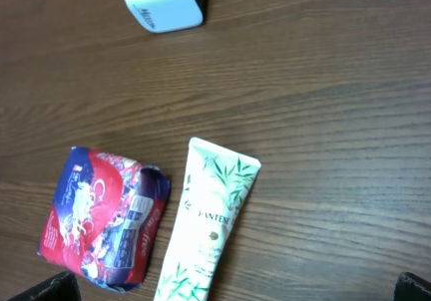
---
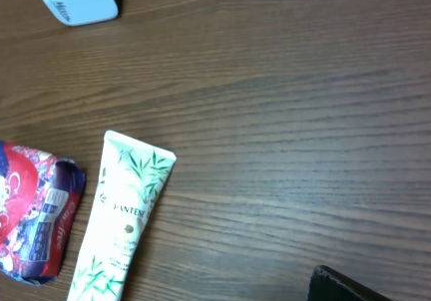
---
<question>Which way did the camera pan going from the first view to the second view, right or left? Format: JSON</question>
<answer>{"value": "right"}</answer>
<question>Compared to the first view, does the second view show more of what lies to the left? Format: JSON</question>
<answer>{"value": "no"}</answer>
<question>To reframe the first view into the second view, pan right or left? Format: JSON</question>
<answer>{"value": "right"}</answer>
